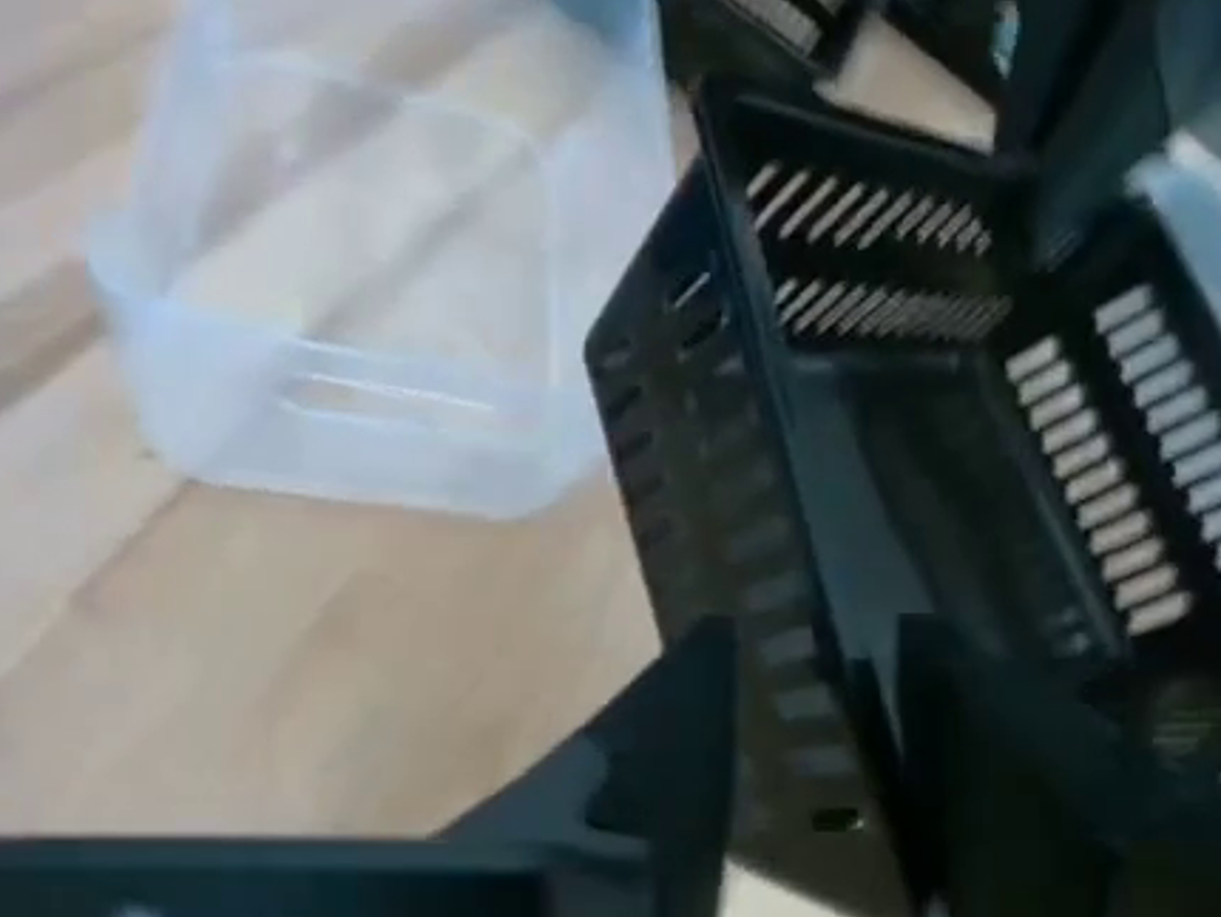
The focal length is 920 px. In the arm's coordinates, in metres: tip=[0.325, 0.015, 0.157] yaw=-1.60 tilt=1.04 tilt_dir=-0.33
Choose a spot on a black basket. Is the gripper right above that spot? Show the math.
Black basket: pixel (932, 430)
Spot straight below the gripper: (810, 652)
Gap right in the image ≈ 0.061 m
Gap up in the image ≈ 0.084 m
Image right, in the arm's axes = (cos(yaw), sin(yaw)) = (cos(-1.60), sin(-1.60)) = (-0.029, -1.000)
Image up, in the arm's axes = (-sin(yaw), cos(yaw)) = (1.000, -0.029)
Move = gap right × image right + gap up × image up = 0.061 × (-0.029, -1.000) + 0.084 × (1.000, -0.029) = (0.082, -0.063) m
Target = tip + move = (0.325, 0.015) + (0.082, -0.063) = (0.407, -0.048) m
Distance to move = √(0.082² + (-0.063)²) = 0.103 m
Lined up (within 0.02 m)? 0.103 ≥ 0.02, so no
